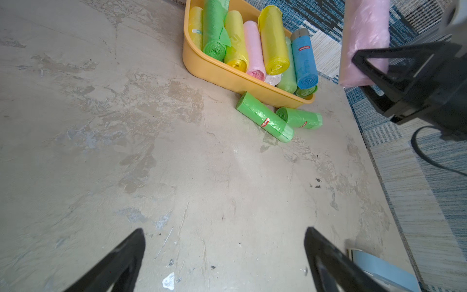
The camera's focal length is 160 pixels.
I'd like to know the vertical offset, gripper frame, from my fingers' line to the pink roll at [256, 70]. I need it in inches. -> Up: 2.4 inches
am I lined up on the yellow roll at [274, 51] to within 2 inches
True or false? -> False
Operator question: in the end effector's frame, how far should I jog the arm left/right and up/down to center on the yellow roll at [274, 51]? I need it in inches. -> Right: 3.8 inches / up: 3.6 inches
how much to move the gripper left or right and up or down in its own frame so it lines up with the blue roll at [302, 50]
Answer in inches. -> Right: 7.0 inches / up: 3.7 inches
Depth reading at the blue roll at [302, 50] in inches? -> Approx. 14.8 inches
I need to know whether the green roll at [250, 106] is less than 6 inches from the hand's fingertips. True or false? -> False
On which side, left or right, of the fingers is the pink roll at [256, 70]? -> Right
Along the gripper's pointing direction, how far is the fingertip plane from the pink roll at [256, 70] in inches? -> Approx. 10.8 inches
